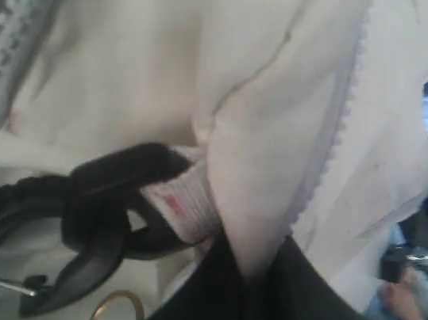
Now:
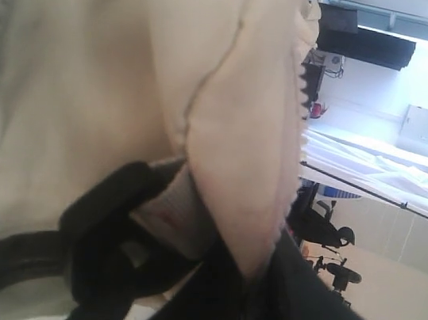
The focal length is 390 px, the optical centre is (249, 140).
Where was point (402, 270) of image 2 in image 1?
out of view
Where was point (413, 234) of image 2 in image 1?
out of view
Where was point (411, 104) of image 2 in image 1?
out of view
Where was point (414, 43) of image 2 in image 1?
out of view
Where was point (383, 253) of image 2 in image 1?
out of view
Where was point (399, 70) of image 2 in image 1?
out of view
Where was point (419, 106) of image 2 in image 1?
out of view
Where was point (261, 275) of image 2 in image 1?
on the gripper
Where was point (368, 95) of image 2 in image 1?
out of view
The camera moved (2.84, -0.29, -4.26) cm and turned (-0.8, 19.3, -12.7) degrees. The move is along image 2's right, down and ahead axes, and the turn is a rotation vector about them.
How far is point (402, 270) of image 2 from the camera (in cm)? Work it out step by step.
In image 1: out of view, so can't triangulate
Depth by eye ≈ 340.3 cm
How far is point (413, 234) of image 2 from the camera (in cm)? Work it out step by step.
In image 1: out of view, so can't triangulate
Depth by eye ≈ 334.9 cm
